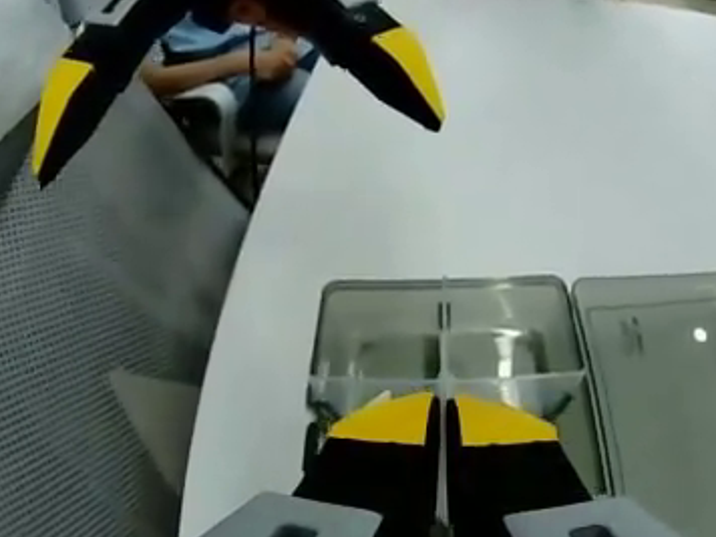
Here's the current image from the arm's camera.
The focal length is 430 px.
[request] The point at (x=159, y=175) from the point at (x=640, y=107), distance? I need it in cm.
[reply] 42.1 cm.
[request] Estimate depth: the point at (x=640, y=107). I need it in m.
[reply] 0.326 m.
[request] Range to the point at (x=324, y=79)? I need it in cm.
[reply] 42.6 cm.
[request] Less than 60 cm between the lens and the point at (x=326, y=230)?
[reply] Yes.
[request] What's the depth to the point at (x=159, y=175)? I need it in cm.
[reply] 25.0 cm.
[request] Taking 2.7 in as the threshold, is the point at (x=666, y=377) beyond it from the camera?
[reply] Yes.
